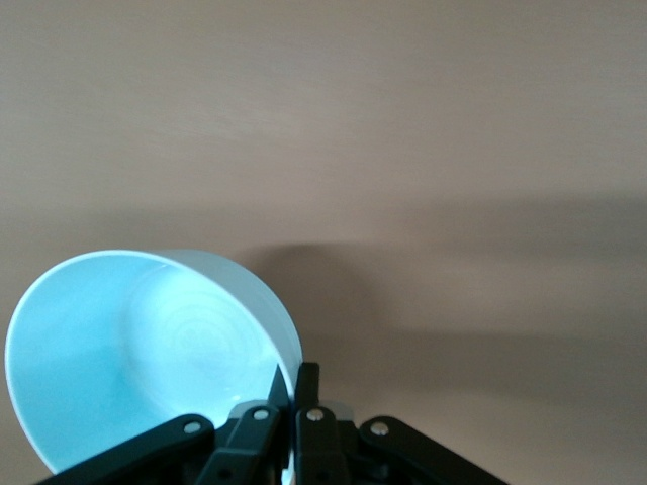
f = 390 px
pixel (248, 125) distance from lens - 21.3 centimeters.
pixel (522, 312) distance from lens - 19.9 centimeters.
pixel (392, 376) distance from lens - 22.1 centimeters.
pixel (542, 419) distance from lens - 20.7 centimeters.
